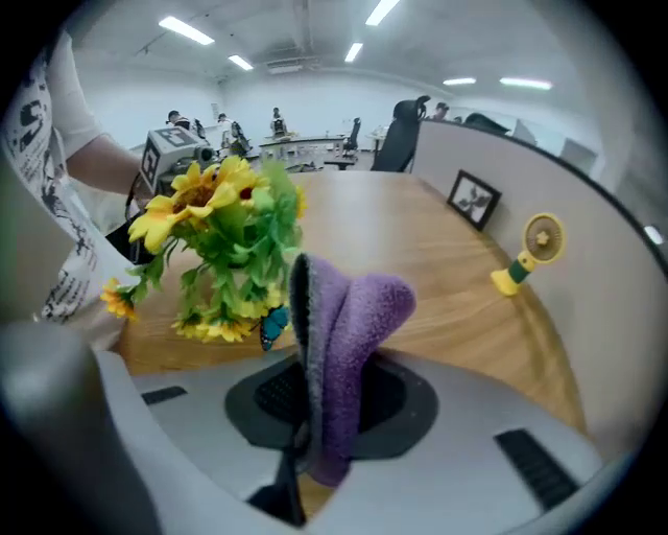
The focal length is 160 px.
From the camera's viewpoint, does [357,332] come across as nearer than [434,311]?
Yes

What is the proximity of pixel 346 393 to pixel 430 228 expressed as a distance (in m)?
0.356

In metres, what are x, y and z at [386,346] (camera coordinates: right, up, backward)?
(0.058, -0.092, -0.159)

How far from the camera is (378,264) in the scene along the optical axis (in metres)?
0.242

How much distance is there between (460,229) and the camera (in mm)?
320

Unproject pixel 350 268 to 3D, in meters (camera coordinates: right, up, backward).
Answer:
(0.024, -0.006, -0.237)

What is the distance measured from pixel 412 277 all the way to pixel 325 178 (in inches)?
18.52

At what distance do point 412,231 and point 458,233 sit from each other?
126 mm

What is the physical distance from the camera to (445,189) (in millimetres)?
446

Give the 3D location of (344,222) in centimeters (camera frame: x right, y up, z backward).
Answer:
(2.2, 8.8, -32.3)

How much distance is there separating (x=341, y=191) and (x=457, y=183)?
0.349 metres

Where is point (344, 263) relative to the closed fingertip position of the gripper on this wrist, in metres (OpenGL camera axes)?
(0.023, 0.053, -0.136)

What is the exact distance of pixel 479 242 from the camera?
0.287 metres

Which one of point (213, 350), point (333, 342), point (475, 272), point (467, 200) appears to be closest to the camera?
point (333, 342)

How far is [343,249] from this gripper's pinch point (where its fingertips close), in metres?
0.178

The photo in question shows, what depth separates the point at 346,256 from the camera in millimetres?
253

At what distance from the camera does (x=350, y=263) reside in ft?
0.795

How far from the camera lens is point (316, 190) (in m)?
0.442

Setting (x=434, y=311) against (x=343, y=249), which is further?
(x=343, y=249)

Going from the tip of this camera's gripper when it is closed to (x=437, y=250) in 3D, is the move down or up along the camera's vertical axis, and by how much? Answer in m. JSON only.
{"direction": "up", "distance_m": 0.079}

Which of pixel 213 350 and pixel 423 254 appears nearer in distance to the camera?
pixel 213 350

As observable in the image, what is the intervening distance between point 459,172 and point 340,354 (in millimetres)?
544

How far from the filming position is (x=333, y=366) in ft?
0.230

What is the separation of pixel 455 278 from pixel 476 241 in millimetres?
164

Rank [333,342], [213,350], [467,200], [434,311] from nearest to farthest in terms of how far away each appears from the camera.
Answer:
1. [333,342]
2. [213,350]
3. [434,311]
4. [467,200]

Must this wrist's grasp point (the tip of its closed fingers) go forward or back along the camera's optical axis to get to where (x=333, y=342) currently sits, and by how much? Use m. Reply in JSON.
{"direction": "back", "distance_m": 0.034}

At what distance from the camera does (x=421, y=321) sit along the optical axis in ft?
0.581
